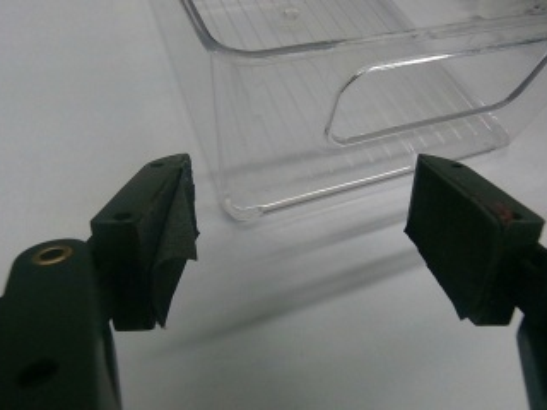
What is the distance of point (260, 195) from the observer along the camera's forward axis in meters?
0.148

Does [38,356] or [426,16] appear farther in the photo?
[426,16]

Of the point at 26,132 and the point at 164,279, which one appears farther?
the point at 26,132

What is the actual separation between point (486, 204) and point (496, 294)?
0.020 meters

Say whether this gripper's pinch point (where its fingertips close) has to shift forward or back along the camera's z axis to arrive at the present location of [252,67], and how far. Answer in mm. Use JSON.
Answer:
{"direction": "back", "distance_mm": 22}

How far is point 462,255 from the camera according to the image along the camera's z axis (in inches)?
3.40

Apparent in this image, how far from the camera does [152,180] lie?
0.089m

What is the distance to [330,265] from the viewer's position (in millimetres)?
147

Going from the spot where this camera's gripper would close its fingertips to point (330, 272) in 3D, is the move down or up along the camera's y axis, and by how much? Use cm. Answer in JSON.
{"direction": "down", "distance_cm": 3.1}

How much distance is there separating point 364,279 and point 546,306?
0.260 feet

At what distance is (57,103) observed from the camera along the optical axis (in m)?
0.179

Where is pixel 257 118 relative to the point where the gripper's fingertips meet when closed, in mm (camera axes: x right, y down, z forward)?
(-13, -20, -2)

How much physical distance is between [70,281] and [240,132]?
6.1 centimetres

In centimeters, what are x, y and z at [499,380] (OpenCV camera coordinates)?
(8.1, 6.3, 12.9)

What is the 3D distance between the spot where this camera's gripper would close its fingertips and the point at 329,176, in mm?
63

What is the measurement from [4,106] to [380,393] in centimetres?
20.2

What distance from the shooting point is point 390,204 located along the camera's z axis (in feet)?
0.541

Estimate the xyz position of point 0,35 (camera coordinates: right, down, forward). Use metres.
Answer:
(-0.145, -0.090, 0.201)

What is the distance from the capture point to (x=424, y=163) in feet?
0.329

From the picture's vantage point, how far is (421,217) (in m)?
0.103

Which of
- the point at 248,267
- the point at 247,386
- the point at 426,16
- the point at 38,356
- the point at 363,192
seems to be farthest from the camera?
the point at 426,16

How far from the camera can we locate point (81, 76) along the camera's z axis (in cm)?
19.0

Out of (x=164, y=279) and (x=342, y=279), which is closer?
(x=164, y=279)

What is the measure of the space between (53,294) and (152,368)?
0.236 ft

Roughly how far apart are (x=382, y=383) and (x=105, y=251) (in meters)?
0.102

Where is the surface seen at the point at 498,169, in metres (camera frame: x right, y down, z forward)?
(0.113, -0.018, 0.181)

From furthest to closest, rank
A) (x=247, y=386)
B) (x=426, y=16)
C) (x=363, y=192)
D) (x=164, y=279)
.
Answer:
(x=426, y=16), (x=363, y=192), (x=247, y=386), (x=164, y=279)
